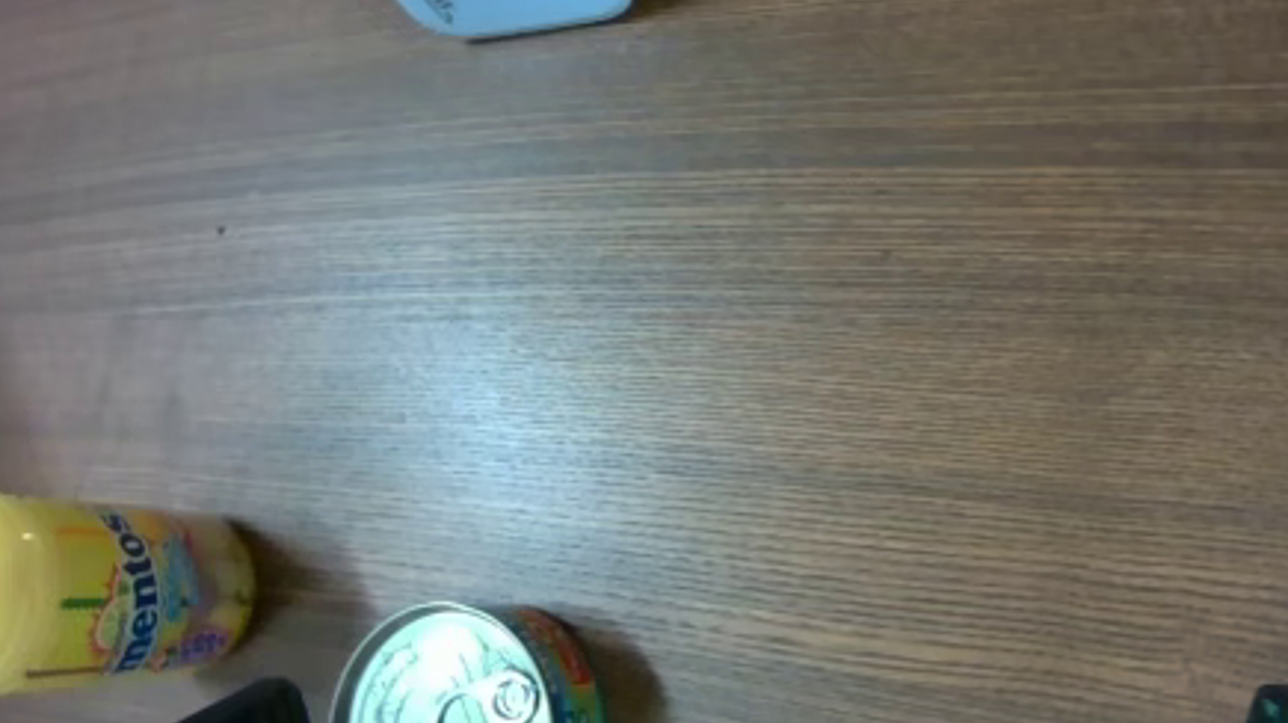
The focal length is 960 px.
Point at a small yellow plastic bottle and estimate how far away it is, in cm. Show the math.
Pixel: (31, 597)
Edge pixels: (56, 502), (56, 688)
Size in the image = 688 - 502 = 186 px
Real size ~ 5.4 cm
Distance = focal length * real size / size in the image = 960 * 5.4 / 186 = 27.9 cm
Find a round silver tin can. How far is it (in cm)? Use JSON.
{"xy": [466, 709], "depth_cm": 27.1}
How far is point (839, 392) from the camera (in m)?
0.290
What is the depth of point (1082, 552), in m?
0.260
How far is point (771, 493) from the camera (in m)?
0.290
